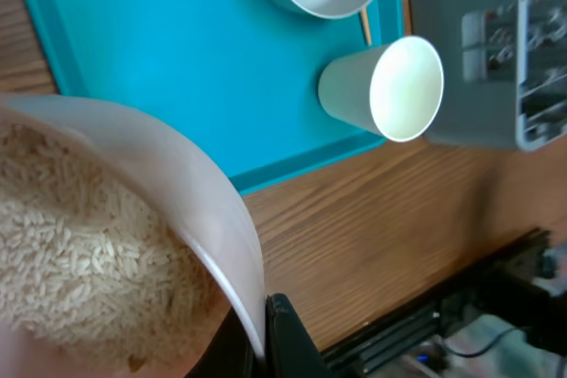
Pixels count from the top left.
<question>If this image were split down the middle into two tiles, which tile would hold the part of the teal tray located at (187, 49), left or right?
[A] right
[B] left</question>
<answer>B</answer>
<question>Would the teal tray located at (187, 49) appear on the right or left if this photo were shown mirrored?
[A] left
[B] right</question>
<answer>B</answer>
